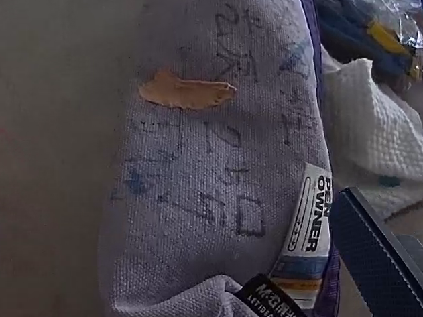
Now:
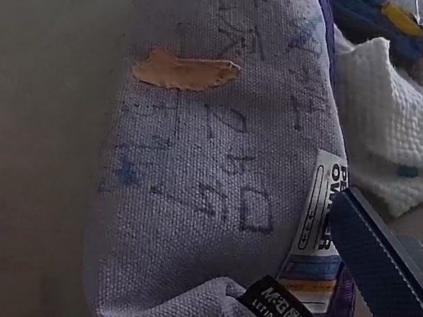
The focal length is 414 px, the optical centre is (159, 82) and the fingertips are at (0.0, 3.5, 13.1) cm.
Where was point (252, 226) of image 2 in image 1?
[247, 231]
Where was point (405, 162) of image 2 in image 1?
[386, 172]
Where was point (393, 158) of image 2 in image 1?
[375, 169]
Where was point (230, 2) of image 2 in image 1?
[227, 28]
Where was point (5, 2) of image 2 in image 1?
[5, 16]
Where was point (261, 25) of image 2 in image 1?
[255, 50]
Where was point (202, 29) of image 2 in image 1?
[201, 53]
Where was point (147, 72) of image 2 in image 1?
[152, 93]
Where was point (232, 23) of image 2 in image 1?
[229, 48]
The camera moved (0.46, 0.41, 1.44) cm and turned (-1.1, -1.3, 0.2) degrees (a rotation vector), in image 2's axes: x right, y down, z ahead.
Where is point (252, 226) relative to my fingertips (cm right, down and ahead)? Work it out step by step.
Match in image 1: (247, 231)
Lens distortion: too large to triangulate
Depth by eye ≈ 10.5 cm
Right of the camera ≈ 2.5 cm
Down from the camera ≈ 3.9 cm
From the fingertips = (right, down, depth) - fingertips = (2.5, 3.9, 10.5) - (0.0, 3.5, 13.1) = (2.5, 0.4, -2.6) cm
Would the fingertips close on that exact spot? maybe
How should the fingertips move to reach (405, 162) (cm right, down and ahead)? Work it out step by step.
Match in image 1: (386, 172)
Lens distortion: too large to triangulate
Depth by eye ≈ 15.0 cm
Right of the camera ≈ 10.4 cm
Down from the camera ≈ 3.4 cm
From the fingertips = (right, down, depth) - fingertips = (10.4, 3.4, 15.0) - (0.0, 3.5, 13.1) = (10.4, -0.1, 1.9) cm
Would the fingertips close on that exact spot? no
